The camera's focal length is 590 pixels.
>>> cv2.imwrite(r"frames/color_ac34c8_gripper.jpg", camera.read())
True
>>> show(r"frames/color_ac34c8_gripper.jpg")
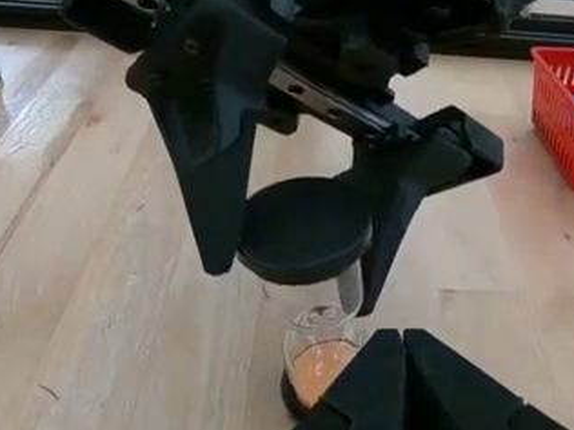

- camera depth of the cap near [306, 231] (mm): 186
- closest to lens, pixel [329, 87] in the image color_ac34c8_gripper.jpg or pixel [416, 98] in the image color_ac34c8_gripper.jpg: pixel [329, 87] in the image color_ac34c8_gripper.jpg
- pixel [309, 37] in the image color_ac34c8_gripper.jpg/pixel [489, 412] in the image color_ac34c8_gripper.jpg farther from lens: pixel [309, 37] in the image color_ac34c8_gripper.jpg
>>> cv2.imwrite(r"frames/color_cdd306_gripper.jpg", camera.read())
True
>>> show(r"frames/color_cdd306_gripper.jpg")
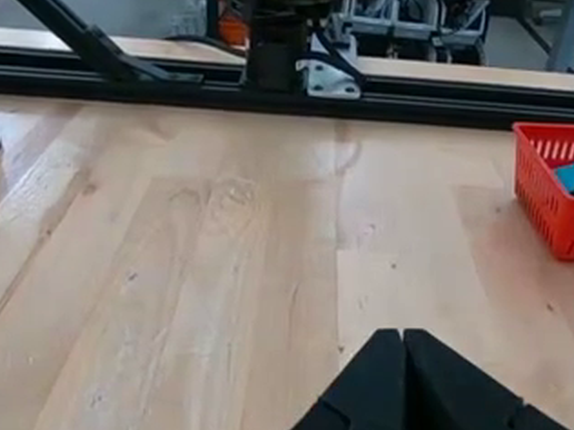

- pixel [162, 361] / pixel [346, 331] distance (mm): 101
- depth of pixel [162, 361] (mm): 309
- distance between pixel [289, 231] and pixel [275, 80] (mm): 205
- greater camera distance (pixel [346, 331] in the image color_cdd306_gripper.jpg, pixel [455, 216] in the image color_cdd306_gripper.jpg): pixel [455, 216] in the image color_cdd306_gripper.jpg
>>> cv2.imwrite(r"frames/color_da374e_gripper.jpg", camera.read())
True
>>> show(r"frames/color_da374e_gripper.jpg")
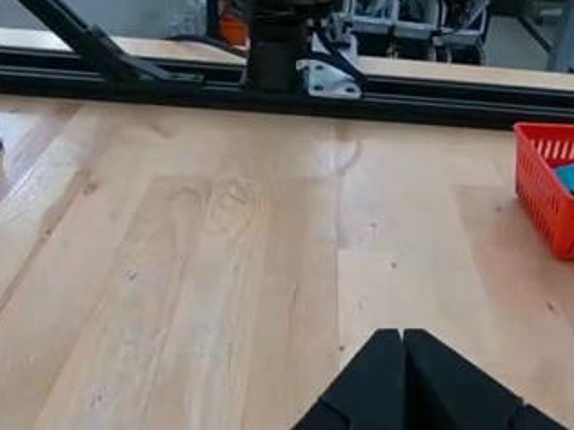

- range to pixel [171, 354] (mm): 313
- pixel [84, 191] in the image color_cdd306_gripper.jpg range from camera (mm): 448
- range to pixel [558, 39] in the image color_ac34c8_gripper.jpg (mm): 537
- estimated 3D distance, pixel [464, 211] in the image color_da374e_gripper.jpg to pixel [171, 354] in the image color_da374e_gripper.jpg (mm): 244
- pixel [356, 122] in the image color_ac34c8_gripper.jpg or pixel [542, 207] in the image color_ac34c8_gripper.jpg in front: pixel [356, 122] in the image color_ac34c8_gripper.jpg
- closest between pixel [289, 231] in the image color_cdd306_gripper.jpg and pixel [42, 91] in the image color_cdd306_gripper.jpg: pixel [289, 231] in the image color_cdd306_gripper.jpg
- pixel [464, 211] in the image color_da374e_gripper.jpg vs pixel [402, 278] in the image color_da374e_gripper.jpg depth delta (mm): 69
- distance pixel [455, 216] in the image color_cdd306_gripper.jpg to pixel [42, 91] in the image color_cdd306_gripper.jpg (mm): 402
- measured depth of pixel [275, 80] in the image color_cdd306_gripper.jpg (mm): 564
